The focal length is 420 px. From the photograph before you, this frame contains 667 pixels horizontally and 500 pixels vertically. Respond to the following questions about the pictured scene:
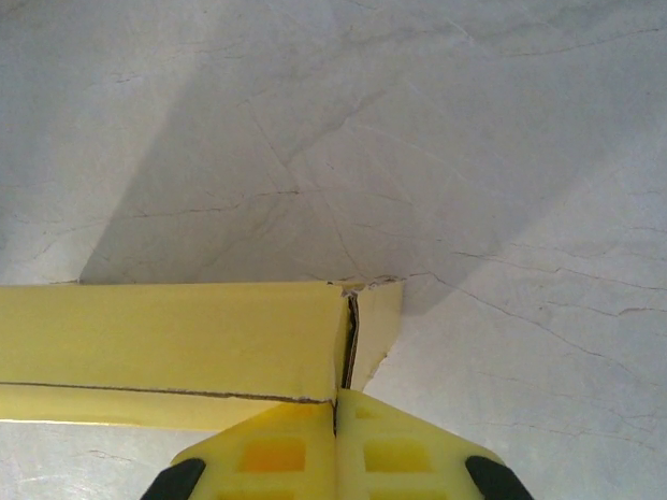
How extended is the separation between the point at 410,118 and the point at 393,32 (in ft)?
0.144

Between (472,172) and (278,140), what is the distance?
0.103 meters

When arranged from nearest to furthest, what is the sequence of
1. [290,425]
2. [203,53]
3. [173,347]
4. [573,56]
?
[290,425] < [173,347] < [573,56] < [203,53]

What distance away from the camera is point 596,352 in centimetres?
20.5

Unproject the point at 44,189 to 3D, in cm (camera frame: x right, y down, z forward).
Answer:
(-18.6, -3.9, 26.6)

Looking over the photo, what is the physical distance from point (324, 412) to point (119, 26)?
263 millimetres

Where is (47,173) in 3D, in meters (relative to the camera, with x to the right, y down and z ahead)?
(-0.183, -0.049, 0.265)

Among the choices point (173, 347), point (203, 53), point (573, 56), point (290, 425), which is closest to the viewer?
point (290, 425)

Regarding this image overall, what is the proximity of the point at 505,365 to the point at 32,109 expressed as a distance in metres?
0.319

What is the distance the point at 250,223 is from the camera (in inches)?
9.37

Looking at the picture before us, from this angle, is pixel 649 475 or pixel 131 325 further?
pixel 649 475

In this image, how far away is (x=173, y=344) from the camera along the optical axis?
11.1 cm

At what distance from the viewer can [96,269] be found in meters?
0.263

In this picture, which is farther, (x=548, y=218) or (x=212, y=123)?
(x=212, y=123)

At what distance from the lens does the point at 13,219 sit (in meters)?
0.274

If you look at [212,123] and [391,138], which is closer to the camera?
[391,138]

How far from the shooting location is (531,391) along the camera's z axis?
21.3 centimetres

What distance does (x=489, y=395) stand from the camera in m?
0.218

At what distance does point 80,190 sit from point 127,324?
0.588 ft

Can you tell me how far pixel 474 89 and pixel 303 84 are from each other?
0.286 feet

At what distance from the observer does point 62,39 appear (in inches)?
10.01

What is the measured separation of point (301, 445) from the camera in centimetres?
7.0

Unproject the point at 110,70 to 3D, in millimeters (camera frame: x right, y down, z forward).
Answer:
(-134, -107, 249)
